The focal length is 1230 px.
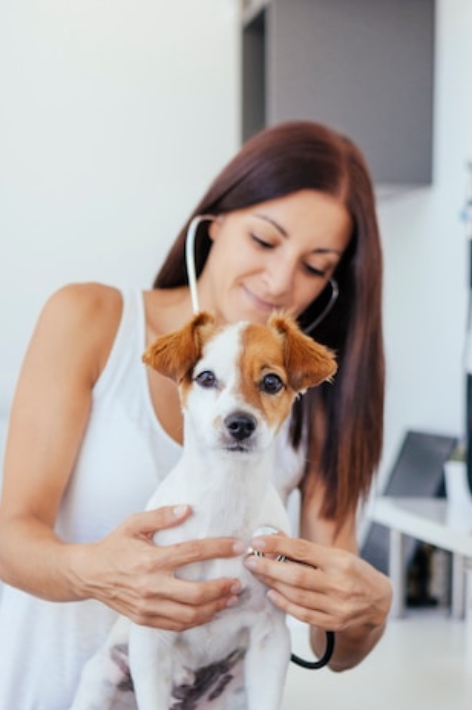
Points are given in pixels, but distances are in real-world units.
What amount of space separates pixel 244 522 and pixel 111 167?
2645mm

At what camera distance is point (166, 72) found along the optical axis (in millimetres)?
3615

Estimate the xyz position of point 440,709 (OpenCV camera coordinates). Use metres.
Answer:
(0.30, 0.51, 1.77)

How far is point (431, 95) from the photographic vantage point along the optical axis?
9.43 feet

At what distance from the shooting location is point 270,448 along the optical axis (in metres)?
1.06

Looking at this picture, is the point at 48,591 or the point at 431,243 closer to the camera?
the point at 48,591

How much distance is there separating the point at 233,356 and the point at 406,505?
1443 mm

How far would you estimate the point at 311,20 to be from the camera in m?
2.82

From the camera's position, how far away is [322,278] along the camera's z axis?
146cm

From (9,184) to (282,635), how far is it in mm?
2663

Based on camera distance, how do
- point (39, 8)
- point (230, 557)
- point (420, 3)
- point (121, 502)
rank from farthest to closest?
1. point (39, 8)
2. point (420, 3)
3. point (121, 502)
4. point (230, 557)

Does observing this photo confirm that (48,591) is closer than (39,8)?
Yes

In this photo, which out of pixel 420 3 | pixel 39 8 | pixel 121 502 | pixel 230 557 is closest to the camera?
pixel 230 557

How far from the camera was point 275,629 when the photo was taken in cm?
110

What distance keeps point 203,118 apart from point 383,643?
1.92m

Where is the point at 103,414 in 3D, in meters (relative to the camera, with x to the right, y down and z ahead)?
(-0.15, 0.07, 1.43)

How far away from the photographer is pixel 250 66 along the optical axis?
330 cm

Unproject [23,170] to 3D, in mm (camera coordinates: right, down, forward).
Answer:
(-610, -529, 3563)

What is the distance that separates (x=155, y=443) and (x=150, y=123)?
91.2 inches

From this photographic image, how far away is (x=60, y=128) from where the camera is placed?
3.57 meters

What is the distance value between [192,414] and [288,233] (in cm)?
42

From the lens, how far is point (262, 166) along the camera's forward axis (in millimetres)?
1443

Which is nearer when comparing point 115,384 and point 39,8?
point 115,384
